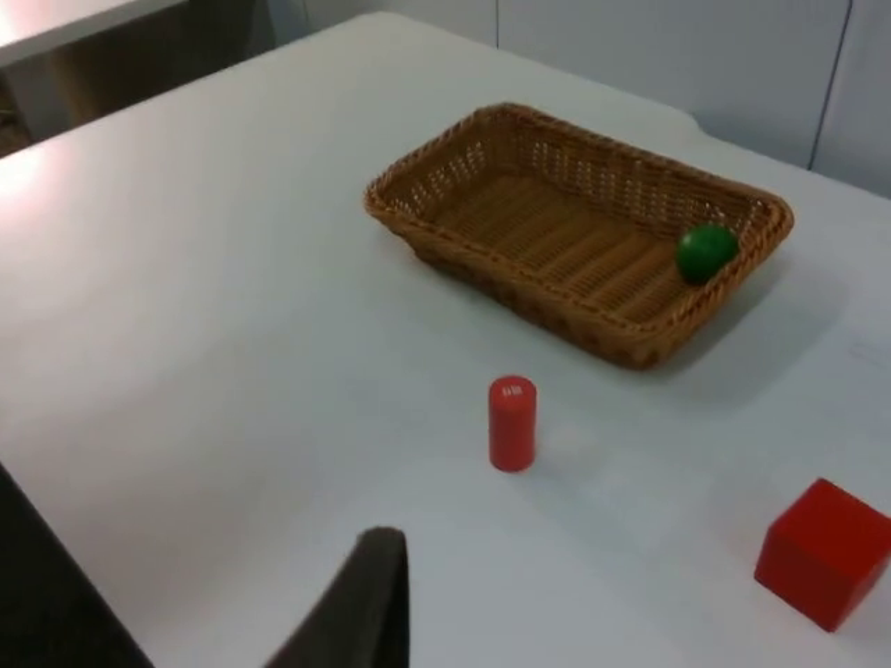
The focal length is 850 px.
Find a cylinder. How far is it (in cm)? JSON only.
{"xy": [513, 423], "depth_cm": 49.8}
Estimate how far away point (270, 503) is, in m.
0.522
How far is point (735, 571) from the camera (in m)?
0.469
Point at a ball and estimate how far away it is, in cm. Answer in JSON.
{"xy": [707, 252], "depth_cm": 60.7}
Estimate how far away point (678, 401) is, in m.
0.569
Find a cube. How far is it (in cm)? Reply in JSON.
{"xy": [824, 551], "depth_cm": 41.8}
